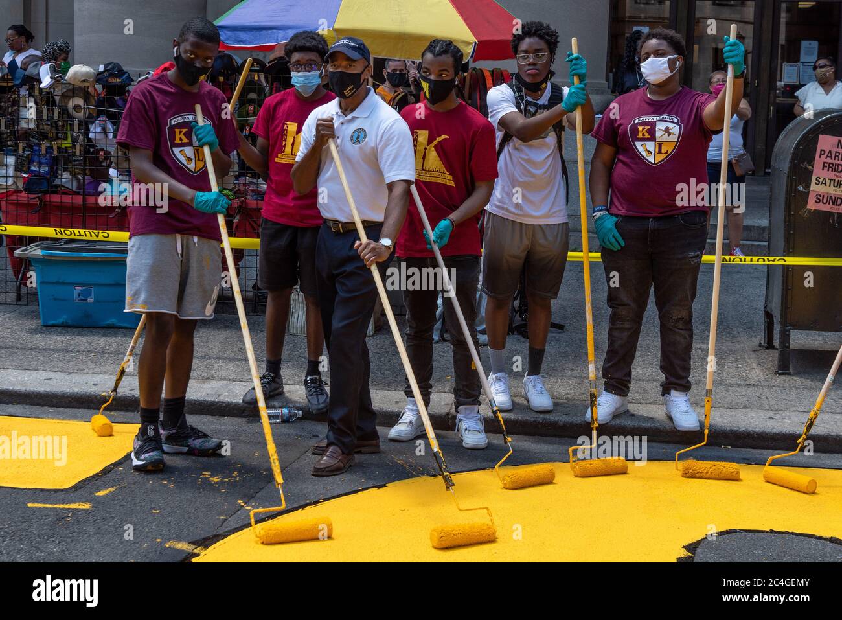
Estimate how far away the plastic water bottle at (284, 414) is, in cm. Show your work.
Edge pixels: (267, 415), (302, 414)
True span ≈ 21.2 cm
Span in pixels = √((302 − 267)² + (415 − 414)²) = 35 px
Focal length ≈ 970 px
Distance = focal length × true span / span in pixels = 970 × 21.2 / 35 = 587.5 cm
